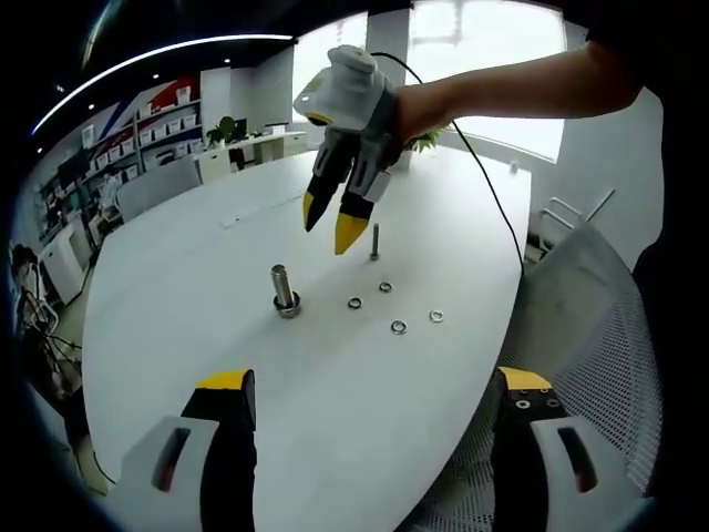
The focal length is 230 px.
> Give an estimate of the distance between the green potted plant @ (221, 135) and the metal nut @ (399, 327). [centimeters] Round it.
The Euclidean distance from the green potted plant @ (221, 135) to the metal nut @ (399, 327) measures 299 cm.
